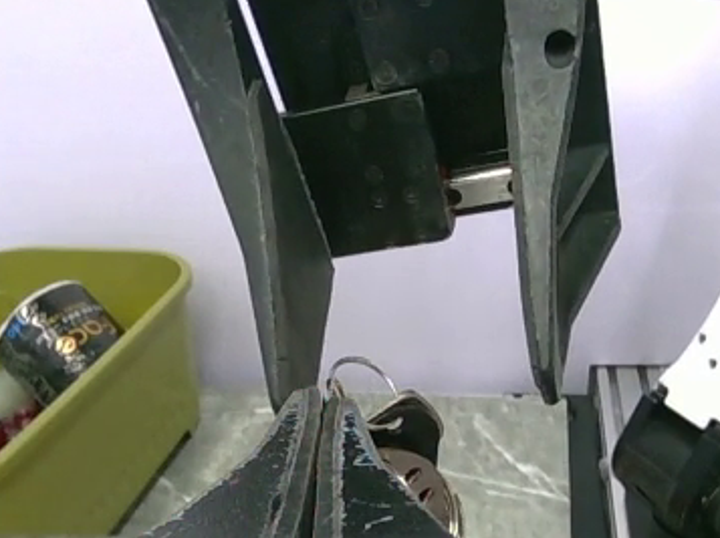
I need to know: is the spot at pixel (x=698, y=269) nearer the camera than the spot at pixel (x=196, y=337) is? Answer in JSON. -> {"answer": true}
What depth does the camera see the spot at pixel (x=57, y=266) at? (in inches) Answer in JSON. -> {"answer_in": 31.4}
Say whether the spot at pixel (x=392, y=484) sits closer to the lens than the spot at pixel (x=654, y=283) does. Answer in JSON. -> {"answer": true}
